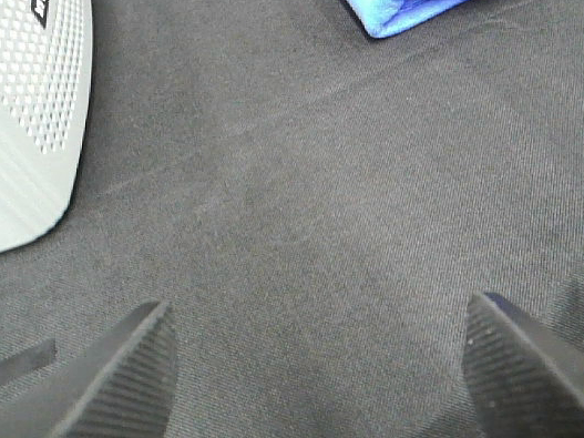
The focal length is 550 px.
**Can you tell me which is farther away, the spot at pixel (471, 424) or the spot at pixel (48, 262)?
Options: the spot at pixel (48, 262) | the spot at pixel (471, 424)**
the spot at pixel (48, 262)

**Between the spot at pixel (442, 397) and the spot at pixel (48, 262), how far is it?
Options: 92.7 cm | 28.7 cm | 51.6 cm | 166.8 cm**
28.7 cm

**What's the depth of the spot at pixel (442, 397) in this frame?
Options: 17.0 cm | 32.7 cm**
32.7 cm

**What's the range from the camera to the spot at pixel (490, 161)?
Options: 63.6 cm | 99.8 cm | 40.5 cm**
40.5 cm

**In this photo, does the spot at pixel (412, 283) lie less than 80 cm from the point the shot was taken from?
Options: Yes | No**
Yes

